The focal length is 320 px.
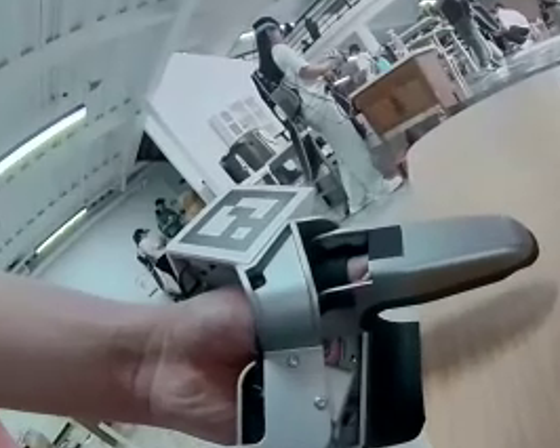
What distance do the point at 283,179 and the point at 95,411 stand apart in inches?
145.96

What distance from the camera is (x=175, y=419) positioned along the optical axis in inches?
5.43

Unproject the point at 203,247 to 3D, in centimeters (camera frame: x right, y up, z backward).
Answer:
(-4.0, -1.1, -17.4)

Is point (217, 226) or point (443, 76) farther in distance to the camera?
point (443, 76)

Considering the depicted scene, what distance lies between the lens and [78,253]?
5859mm

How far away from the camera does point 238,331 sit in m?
0.144

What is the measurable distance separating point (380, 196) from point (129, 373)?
266.9 centimetres

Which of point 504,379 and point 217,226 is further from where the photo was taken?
point 217,226

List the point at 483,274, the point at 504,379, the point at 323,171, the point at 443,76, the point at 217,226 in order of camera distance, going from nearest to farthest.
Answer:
1. the point at 504,379
2. the point at 483,274
3. the point at 217,226
4. the point at 443,76
5. the point at 323,171

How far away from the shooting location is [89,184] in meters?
5.980

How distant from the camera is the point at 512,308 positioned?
0.125 m

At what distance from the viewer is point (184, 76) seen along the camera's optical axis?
210.11 inches

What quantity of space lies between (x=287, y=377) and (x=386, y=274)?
6.2 centimetres

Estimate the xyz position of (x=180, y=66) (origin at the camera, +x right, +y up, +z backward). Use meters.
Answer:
(-1.653, 2.576, -5.342)

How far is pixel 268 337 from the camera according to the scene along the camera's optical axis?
5.31 inches

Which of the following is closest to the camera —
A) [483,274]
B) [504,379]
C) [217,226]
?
[504,379]

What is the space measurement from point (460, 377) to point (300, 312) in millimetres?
78

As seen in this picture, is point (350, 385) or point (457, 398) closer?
point (457, 398)

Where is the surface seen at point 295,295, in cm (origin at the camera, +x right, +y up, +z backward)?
(0.6, -3.0, -13.4)

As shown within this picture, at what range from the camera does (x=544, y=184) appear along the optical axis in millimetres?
201

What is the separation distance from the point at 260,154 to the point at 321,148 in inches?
61.41

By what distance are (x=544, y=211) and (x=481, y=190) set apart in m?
0.095

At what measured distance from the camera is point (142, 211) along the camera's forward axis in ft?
21.256
